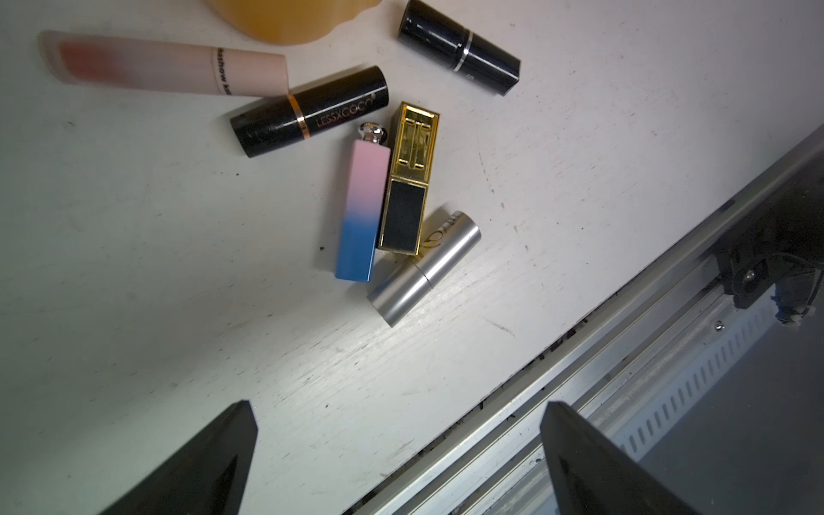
The pale pink tube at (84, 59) sits 0.19 meters from the gripper's fingertips.
